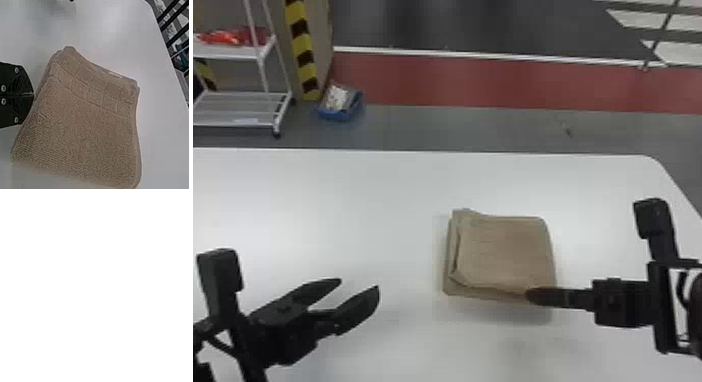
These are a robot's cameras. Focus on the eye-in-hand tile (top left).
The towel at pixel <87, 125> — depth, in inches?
10.6 inches
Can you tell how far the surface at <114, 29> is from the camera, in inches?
20.6 inches
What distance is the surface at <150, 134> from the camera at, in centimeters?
36.3 centimeters
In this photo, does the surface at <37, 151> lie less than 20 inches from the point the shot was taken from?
yes
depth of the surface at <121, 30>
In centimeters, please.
54.2 centimeters
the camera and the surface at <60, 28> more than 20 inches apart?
no
